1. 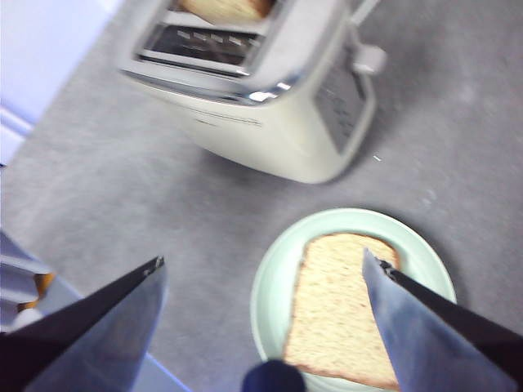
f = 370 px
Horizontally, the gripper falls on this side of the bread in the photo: left
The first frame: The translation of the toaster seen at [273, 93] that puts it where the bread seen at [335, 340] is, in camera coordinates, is 6.0 centimetres to the right, 22.7 centimetres down and 4.3 centimetres forward.
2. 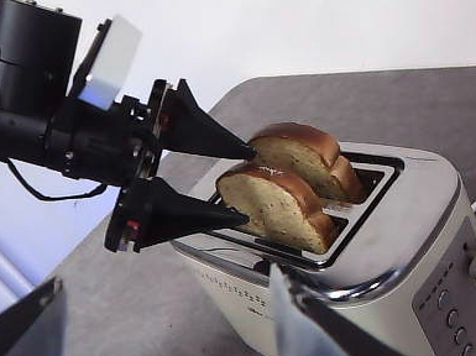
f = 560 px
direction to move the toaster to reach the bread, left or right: left
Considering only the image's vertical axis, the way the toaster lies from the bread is down.
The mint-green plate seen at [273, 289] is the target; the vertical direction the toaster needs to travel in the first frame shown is down.
